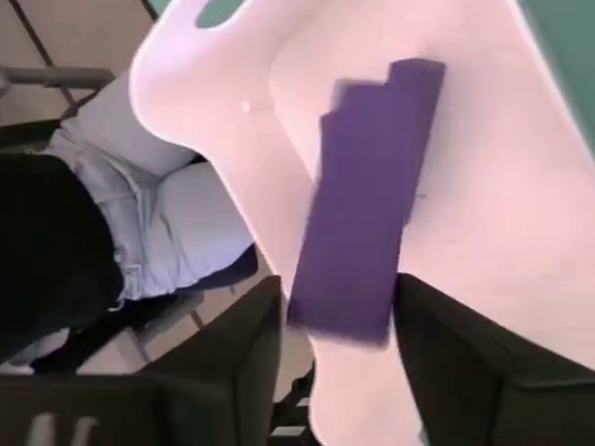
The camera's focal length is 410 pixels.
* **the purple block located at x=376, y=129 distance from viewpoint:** 11.5 cm
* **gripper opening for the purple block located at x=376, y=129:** 2.7 cm
